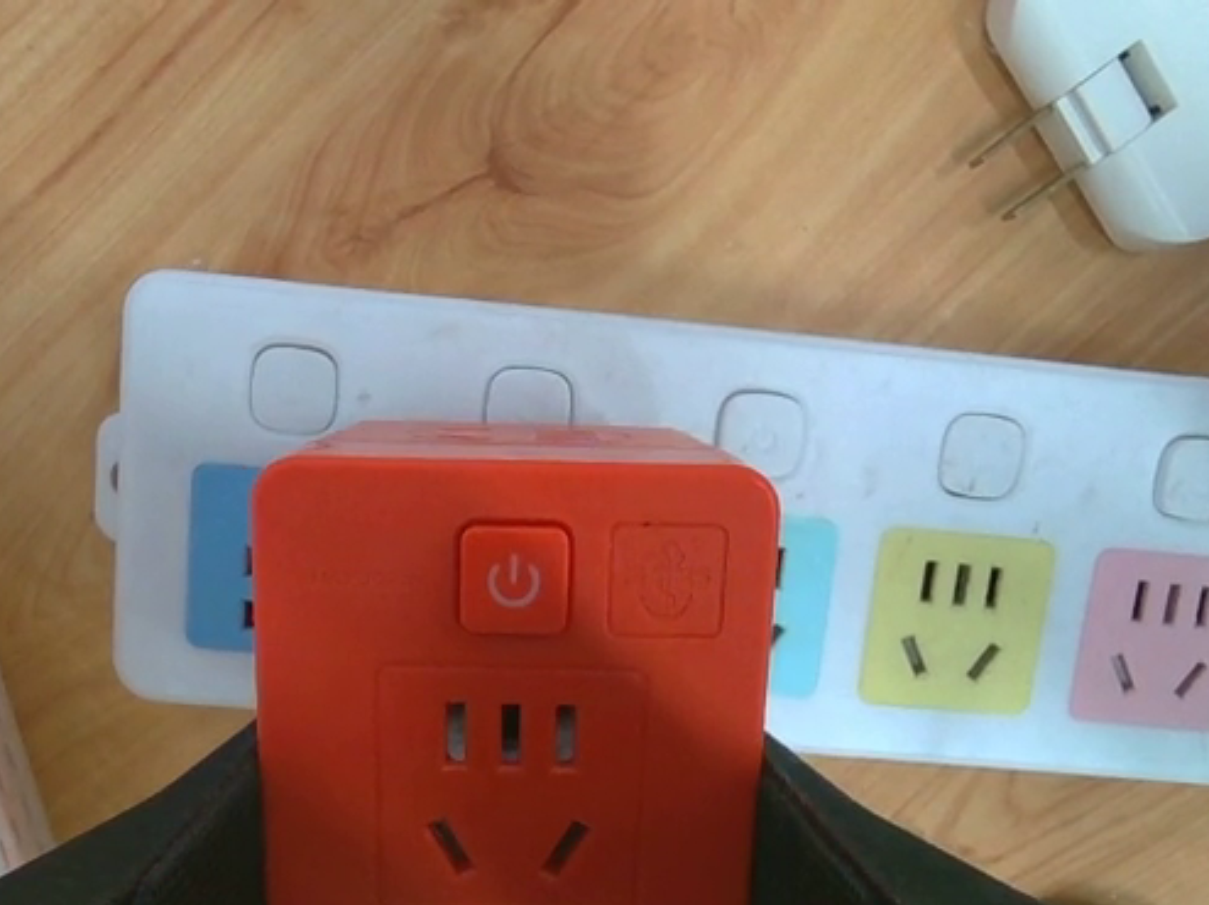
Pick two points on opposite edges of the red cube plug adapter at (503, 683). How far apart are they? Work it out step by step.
True span ≈ 5.8 cm
Opposite edges: (257, 677), (763, 690)
Apparent span = √((763 − 257)² + (690 − 677)²) = 506 px
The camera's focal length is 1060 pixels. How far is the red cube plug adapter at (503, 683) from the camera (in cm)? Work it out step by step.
Depth = focal length × true span / apparent span = 1060 × 5.8 / 506 = 12.2 cm
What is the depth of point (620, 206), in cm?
21.1
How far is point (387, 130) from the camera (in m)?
0.207
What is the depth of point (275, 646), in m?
0.120
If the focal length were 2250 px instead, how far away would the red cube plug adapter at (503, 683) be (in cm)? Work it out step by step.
Depth = focal length × true span / apparent span = 2250 × 5.8 / 506 = 25.8 cm
